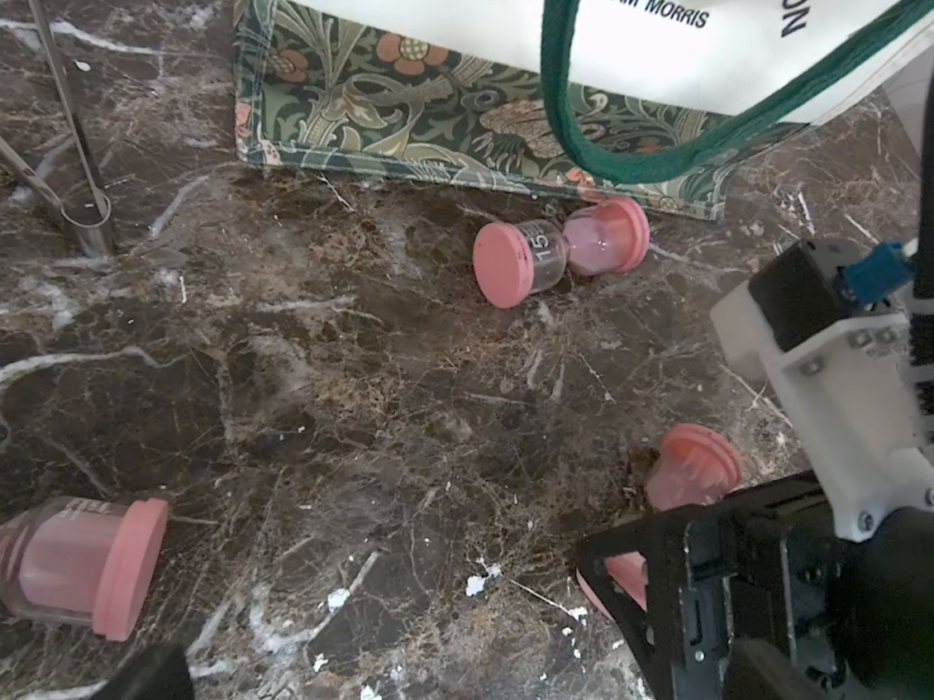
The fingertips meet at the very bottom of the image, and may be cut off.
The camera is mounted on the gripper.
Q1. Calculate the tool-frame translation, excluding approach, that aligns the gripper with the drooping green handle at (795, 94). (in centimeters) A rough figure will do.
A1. right by 15 centimeters, up by 7 centimeters

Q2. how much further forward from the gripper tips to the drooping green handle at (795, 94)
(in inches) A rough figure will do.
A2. 8 inches

